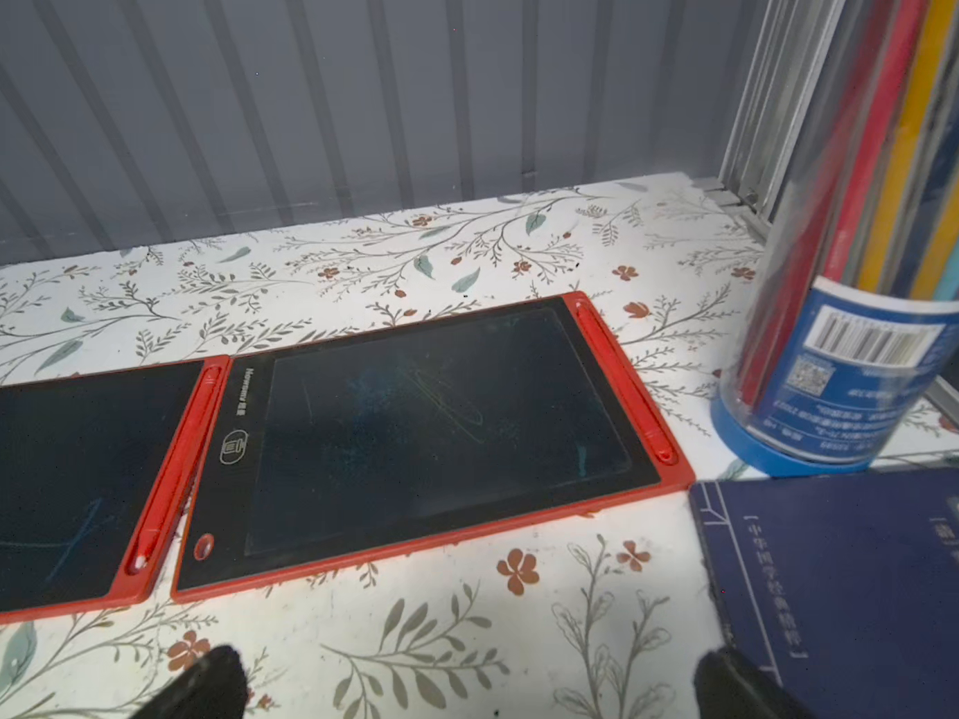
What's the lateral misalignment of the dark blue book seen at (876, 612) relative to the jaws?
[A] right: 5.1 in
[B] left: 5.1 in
[A]
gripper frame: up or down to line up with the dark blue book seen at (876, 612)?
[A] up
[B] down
[B]
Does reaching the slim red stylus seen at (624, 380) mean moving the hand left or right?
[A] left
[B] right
[B]
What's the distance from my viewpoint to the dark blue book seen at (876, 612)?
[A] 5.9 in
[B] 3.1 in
[A]
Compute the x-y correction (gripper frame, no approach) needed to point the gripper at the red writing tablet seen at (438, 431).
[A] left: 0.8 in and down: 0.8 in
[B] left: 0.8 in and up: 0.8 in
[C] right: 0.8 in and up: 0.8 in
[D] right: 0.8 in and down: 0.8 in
[A]
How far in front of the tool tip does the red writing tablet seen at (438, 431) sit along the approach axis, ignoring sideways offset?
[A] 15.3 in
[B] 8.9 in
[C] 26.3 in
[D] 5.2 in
[D]
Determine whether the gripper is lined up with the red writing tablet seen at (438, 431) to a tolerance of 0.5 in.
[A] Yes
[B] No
[B]
